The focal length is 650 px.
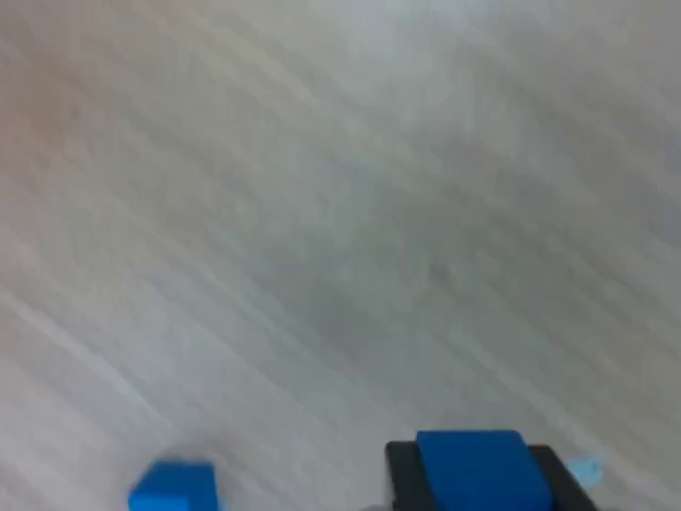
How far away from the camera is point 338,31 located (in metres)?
0.220

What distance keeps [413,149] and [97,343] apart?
0.151 m

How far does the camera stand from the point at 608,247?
21.8 centimetres

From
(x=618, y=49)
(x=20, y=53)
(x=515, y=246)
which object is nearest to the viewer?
(x=618, y=49)

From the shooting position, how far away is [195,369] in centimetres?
26.3

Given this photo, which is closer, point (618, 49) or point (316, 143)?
point (618, 49)

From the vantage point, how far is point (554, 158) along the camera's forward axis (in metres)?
0.215

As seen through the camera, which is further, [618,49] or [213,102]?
[213,102]

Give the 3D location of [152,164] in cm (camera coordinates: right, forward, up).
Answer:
(-7.0, 24.6, 3.5)

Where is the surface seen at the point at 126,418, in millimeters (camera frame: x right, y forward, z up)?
(-89, 274, -68)

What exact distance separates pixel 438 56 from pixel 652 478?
6.51 inches

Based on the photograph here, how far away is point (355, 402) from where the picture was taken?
251 millimetres

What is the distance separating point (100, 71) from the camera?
0.242 m

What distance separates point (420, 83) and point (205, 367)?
0.137 meters

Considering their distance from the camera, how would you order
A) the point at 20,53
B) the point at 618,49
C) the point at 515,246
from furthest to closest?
the point at 20,53
the point at 515,246
the point at 618,49

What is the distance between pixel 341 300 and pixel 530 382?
7.4cm

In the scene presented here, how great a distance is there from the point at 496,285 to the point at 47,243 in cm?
17.7

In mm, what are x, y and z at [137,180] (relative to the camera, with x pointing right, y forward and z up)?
(-77, 249, 29)

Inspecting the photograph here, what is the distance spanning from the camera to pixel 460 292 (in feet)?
0.762

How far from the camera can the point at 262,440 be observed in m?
0.263

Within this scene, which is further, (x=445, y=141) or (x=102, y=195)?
(x=102, y=195)

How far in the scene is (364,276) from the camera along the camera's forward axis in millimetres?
239

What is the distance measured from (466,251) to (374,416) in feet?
0.243
